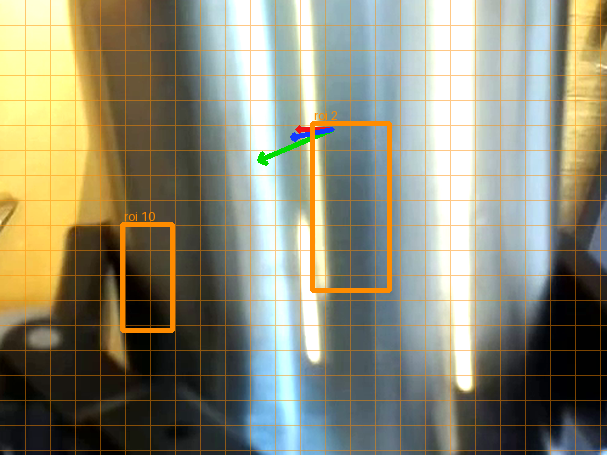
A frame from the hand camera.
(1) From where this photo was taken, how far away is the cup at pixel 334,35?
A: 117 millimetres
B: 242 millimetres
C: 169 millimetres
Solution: A
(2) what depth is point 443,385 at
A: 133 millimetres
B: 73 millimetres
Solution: A
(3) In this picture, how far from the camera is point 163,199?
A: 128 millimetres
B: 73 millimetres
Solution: A
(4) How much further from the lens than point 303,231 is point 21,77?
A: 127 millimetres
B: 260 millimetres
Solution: B
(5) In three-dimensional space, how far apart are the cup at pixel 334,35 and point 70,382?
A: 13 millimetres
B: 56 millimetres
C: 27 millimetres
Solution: B
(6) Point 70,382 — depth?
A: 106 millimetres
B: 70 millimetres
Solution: A
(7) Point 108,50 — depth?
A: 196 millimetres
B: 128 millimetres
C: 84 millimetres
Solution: B
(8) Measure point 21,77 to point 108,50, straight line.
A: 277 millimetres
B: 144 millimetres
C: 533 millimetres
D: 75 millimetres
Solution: A
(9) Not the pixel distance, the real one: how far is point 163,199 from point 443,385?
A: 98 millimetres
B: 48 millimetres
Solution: B
